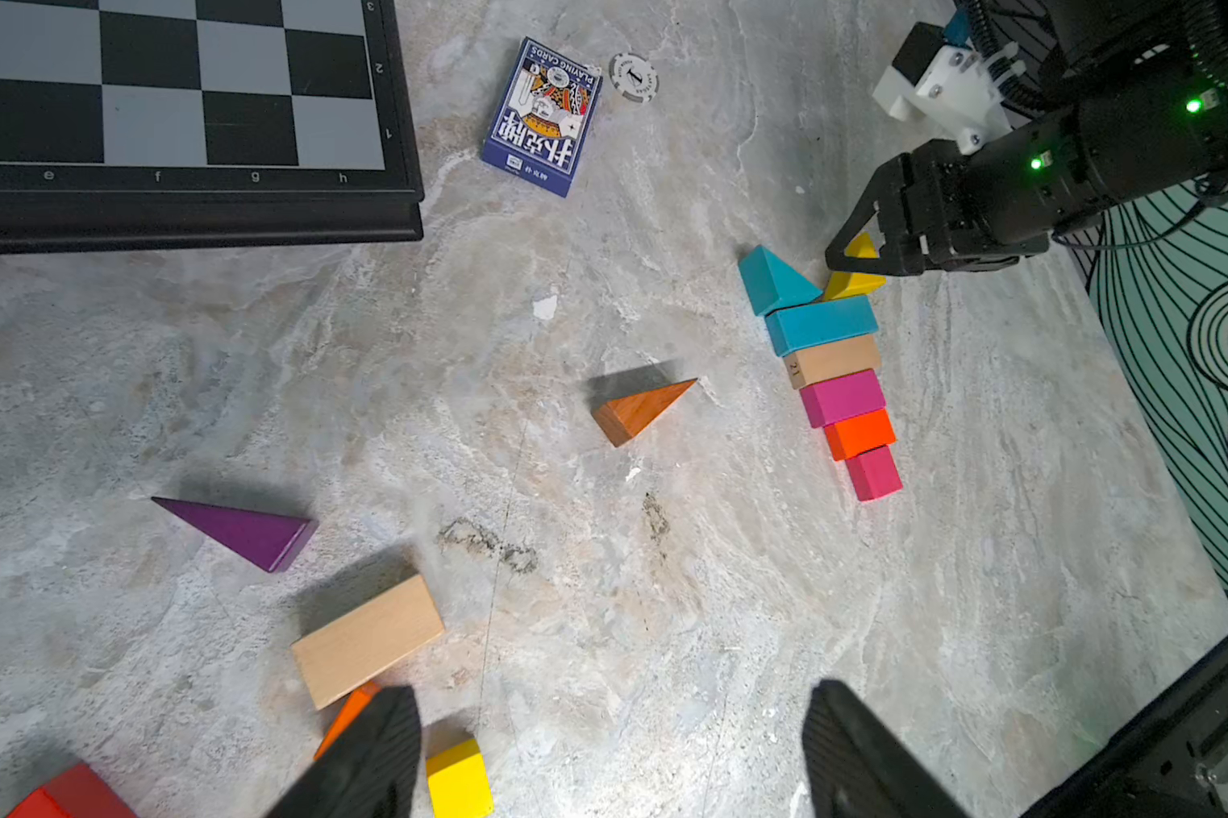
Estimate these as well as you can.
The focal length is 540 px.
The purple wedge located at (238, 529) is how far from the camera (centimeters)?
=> 23.7 centimeters
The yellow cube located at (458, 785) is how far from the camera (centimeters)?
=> 24.3 centimeters
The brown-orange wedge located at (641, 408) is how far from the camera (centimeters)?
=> 31.3 centimeters
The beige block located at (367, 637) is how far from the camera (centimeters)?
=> 24.1 centimeters
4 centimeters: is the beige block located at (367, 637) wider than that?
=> no
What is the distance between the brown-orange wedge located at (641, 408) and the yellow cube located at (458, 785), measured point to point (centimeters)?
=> 19.2 centimeters
